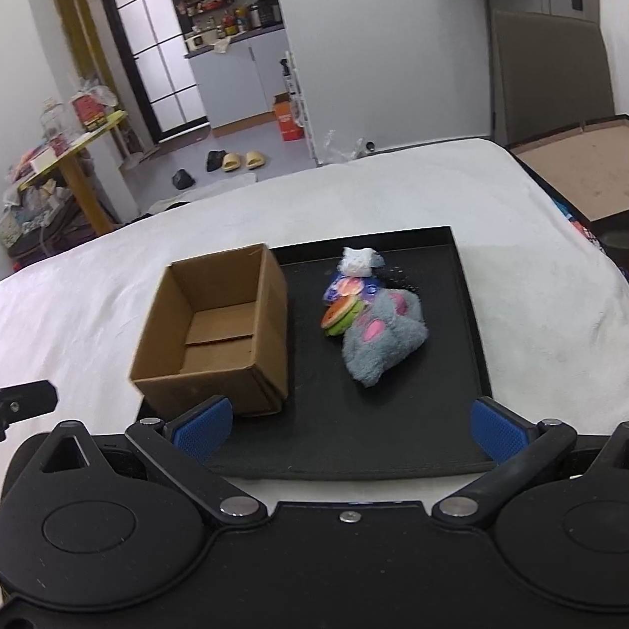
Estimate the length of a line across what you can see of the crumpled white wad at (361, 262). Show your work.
Real size: about 5.9 cm
Opposite edges: (339, 262), (383, 263)
Size in the image = sqrt((383 - 339)^2 + (263 - 262)^2) = 44 px
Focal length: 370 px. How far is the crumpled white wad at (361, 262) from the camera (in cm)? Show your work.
Depth = focal length * real size / size in the image = 370 * 5.9 / 44 = 49.6 cm
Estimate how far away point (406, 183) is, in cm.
70.7
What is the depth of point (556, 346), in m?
0.383
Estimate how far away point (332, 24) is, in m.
1.260
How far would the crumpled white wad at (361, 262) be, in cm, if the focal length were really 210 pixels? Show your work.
Depth = focal length * real size / size in the image = 210 * 5.9 / 44 = 28.2 cm
